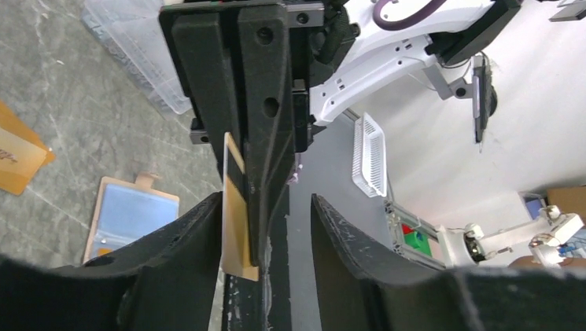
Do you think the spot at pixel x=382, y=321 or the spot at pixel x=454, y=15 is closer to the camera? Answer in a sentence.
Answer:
Out of the spot at pixel x=382, y=321 and the spot at pixel x=454, y=15, closest to the camera is the spot at pixel x=382, y=321.
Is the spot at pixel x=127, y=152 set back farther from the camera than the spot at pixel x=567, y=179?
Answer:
No.
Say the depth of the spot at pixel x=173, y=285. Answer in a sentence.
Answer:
Seen from the camera, the spot at pixel x=173, y=285 lies at a depth of 0.094 metres.
